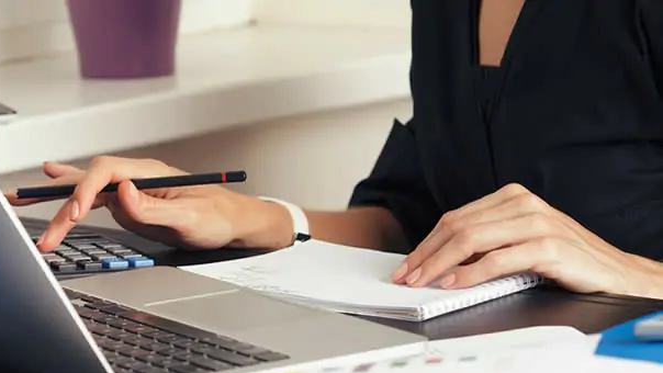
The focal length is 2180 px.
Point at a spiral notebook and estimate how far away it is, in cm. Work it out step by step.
Position in the image: (354, 282)
Edges: (189, 266), (535, 285)
Span in the image = √((535 − 189)² + (285 − 266)²) = 347 px
True span ≈ 23.4 cm
Distance from the camera = focal length × true span ÷ span in the image = 2180 × 23.4 ÷ 347 = 147.0 cm
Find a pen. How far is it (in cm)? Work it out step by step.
Position in the image: (139, 183)
Edges: (17, 194), (245, 174)
Span in the image = √((245 − 17)² + (194 − 174)²) = 229 px
True span ≈ 16.9 cm
Distance from the camera = focal length × true span ÷ span in the image = 2180 × 16.9 ÷ 229 = 160.9 cm
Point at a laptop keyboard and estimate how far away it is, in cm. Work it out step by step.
Position in the image: (161, 343)
Edges: (67, 295), (284, 359)
Span in the image = √((284 − 67)² + (359 − 295)²) = 226 px
True span ≈ 13.5 cm
Distance from the camera = focal length × true span ÷ span in the image = 2180 × 13.5 ÷ 226 = 130.2 cm
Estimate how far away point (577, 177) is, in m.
1.756
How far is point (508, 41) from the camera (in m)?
1.780
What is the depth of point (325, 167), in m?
2.503
